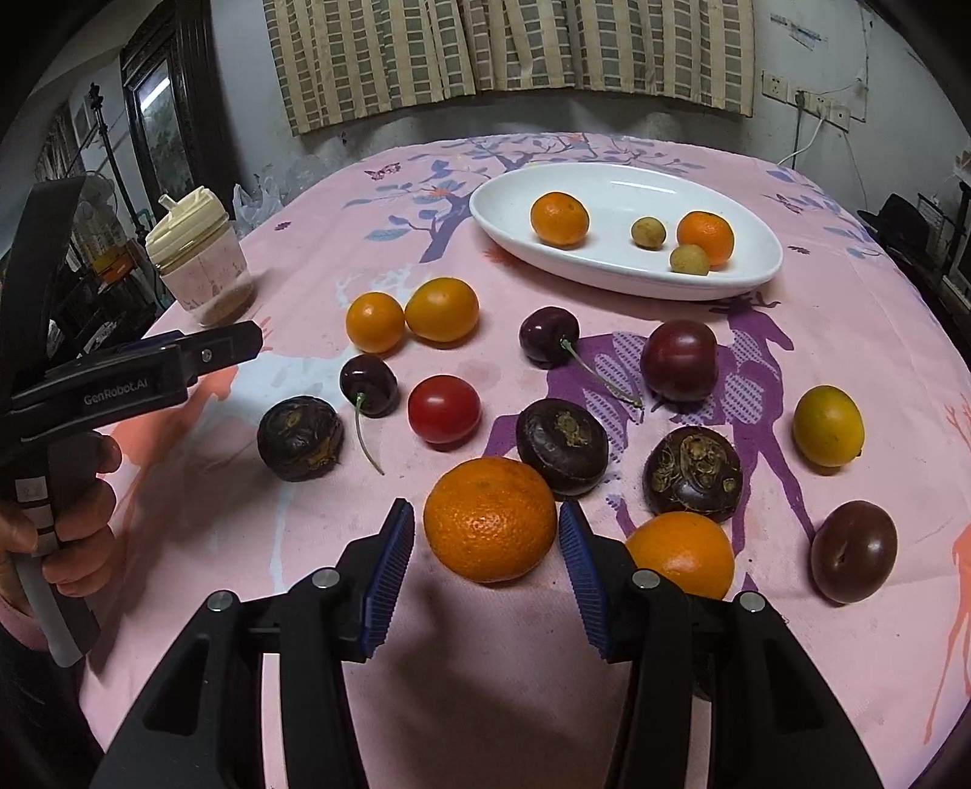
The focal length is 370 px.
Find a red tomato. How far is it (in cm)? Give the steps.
Pixel: (443, 410)
Endpoints: (418, 384), (471, 437)
Size in pixels = sqrt((471 - 418)^2 + (437 - 384)^2) = 75 px
Actual size ≈ 3.2 cm
Depth = focal length * actual size / size in pixels = 370 * 3.2 / 75 = 15.8 cm
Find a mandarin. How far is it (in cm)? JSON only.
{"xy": [489, 518], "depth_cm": 10.6}
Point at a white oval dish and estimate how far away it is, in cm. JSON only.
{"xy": [613, 182], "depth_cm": 31.9}
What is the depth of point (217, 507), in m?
0.152
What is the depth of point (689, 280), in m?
0.166
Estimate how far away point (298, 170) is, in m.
0.924
